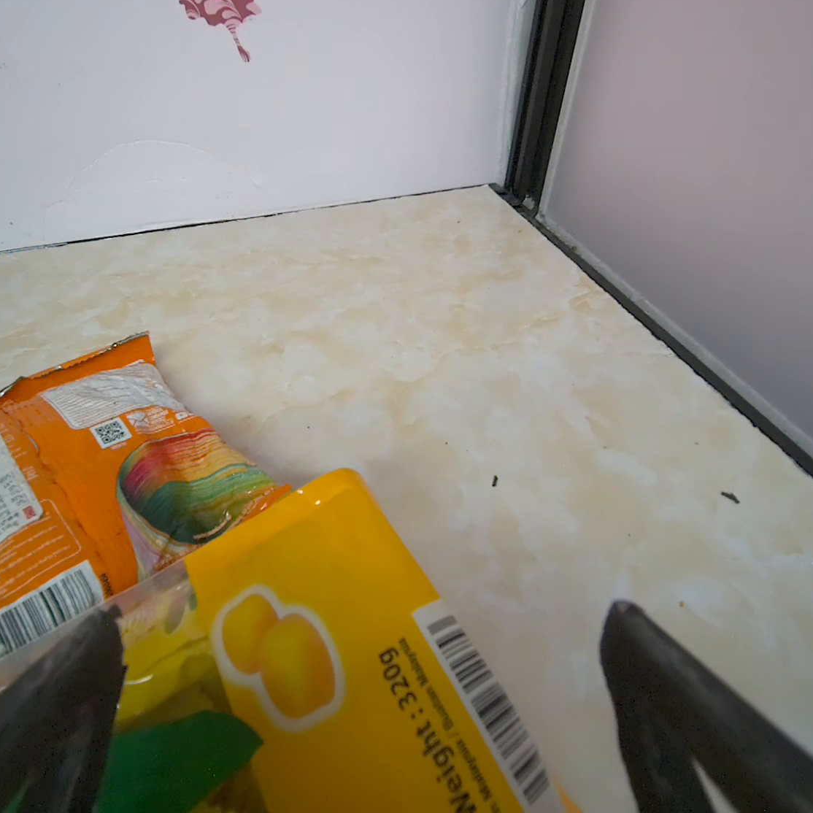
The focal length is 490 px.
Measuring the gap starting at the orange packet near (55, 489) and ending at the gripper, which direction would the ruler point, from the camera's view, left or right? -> right
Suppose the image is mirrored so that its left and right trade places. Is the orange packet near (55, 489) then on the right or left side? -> right
